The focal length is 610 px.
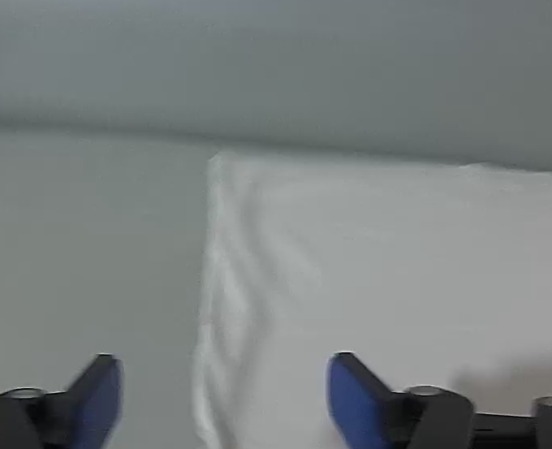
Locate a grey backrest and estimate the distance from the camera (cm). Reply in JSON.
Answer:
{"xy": [307, 7], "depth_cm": 50.8}

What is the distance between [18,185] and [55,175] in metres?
0.03

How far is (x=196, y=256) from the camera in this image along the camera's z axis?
42.3 centimetres

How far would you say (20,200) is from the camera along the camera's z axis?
18.41 inches

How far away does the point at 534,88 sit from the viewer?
1.673 feet

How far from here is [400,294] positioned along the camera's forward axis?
397 mm

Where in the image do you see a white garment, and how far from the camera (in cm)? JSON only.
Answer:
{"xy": [454, 275], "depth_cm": 41.2}

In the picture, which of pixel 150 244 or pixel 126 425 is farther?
pixel 150 244

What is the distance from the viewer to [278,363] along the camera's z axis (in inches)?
13.81

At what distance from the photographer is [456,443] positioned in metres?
0.08

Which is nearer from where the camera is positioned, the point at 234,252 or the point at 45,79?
the point at 234,252

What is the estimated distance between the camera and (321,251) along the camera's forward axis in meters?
0.43

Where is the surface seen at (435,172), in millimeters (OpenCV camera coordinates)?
(137, -44, 506)

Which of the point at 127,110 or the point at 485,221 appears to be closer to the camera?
the point at 485,221

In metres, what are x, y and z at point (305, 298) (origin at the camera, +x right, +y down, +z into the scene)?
(0.019, 0.048, 0.392)

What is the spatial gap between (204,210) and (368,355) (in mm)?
179

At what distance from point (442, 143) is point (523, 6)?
14.8 cm

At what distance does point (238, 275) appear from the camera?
402mm

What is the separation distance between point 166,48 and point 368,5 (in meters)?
0.19
